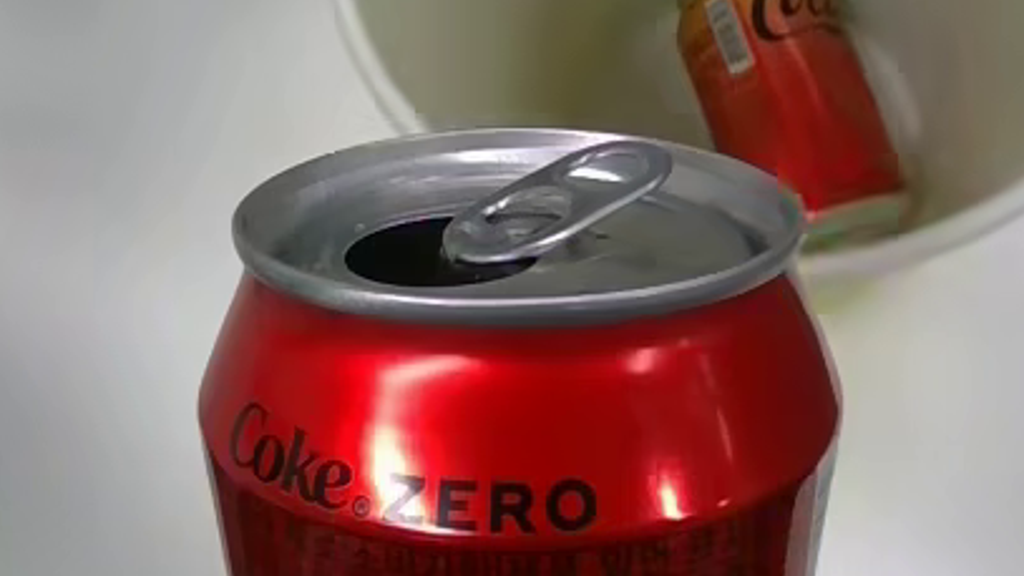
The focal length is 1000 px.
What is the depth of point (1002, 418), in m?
0.403
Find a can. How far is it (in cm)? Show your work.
Position in the image: (773, 59)
Opposite edges: (710, 127), (864, 70)
Size in the image = sqrt((864 - 710)^2 + (127 - 70)^2) = 164 px
True size: about 6.3 cm
Depth = focal length * true size / size in the image = 1000 * 6.3 / 164 = 38.4 cm
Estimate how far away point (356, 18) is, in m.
0.237
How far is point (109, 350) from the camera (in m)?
0.496
